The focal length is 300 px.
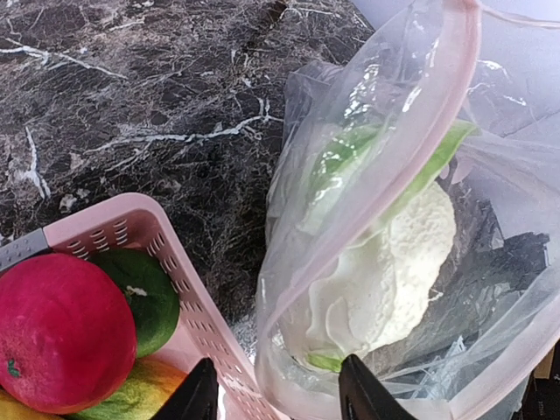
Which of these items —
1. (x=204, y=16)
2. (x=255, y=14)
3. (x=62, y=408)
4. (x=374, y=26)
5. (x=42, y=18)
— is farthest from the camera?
(x=374, y=26)

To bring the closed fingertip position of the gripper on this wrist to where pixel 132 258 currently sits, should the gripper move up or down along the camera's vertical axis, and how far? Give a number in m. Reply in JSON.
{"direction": "up", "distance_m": 0.025}

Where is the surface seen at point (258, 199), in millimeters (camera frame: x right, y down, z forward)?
(-13, -12, 283)

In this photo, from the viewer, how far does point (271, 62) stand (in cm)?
34.3

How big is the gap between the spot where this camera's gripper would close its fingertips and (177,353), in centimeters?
14.8

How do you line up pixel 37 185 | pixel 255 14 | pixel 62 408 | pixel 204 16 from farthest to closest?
pixel 255 14
pixel 204 16
pixel 37 185
pixel 62 408

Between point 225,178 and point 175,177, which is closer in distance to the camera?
point 175,177

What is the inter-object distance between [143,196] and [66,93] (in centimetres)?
16.8

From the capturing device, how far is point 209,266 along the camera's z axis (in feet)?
0.798

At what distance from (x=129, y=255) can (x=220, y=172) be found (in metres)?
0.125

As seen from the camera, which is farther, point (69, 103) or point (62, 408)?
point (69, 103)

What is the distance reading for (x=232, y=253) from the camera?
0.840 ft

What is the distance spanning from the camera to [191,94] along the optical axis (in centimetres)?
27.8

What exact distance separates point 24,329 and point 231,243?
7.36 inches

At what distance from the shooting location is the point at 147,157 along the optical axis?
0.241 meters

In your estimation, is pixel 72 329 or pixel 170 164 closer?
pixel 72 329

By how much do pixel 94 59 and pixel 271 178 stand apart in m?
0.219

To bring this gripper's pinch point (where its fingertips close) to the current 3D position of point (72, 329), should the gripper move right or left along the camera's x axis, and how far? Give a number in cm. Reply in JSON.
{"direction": "left", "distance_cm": 7.9}

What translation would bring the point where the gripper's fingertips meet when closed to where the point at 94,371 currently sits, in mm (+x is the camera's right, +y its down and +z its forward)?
(-74, 10, 2)

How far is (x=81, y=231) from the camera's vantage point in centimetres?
13.2

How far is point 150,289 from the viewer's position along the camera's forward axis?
165 mm

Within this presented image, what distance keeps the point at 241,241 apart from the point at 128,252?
0.111 meters

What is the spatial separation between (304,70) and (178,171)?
0.724ft

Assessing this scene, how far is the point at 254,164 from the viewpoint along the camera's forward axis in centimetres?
29.0

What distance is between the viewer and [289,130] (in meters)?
0.321

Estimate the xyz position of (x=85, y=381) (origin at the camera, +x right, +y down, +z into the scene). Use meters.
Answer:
(-0.074, 0.067, 0.090)

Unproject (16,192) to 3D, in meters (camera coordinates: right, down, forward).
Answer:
(-0.204, -0.015, 0.178)
